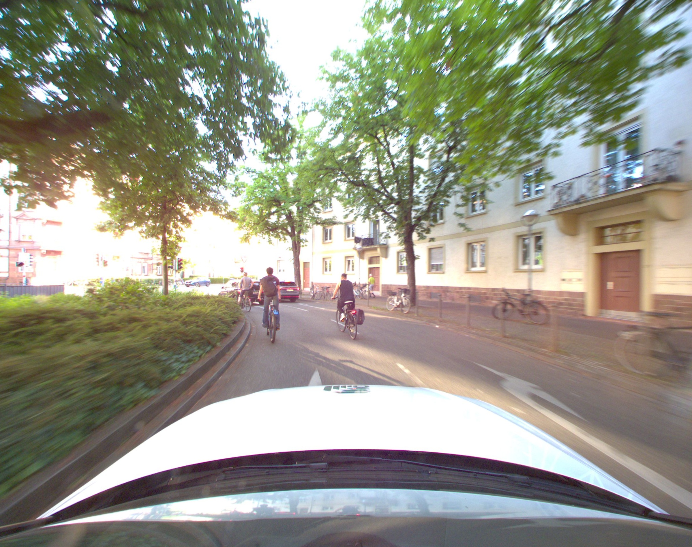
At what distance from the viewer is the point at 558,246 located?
11.2 metres

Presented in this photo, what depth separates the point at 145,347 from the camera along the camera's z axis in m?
3.78

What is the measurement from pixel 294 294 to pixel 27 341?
47.6 ft

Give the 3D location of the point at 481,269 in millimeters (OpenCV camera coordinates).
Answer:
(7223, -200, 15004)

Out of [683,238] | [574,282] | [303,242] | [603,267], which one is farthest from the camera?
[303,242]

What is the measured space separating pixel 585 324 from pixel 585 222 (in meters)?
3.94

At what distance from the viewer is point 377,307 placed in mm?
14415

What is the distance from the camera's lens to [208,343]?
518 cm

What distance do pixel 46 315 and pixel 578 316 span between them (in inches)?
601

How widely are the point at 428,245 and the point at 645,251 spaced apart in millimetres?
10488

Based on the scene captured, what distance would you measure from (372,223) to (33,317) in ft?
67.8

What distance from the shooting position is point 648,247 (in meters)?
8.49

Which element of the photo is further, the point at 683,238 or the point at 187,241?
the point at 187,241

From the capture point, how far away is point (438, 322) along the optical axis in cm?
970

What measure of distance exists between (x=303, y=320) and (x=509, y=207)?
426 inches

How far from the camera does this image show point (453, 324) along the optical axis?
9.42 meters

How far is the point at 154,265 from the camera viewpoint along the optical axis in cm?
4947

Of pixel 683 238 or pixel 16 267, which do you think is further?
pixel 16 267

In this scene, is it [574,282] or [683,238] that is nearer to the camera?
[683,238]

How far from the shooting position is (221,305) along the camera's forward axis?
8.93m

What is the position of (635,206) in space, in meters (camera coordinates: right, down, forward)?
(8.99, -2.05, 8.85)

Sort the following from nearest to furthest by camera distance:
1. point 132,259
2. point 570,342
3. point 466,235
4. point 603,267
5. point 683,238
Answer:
point 570,342
point 683,238
point 603,267
point 466,235
point 132,259

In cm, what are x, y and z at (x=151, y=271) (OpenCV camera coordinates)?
(-3431, -27, 4891)
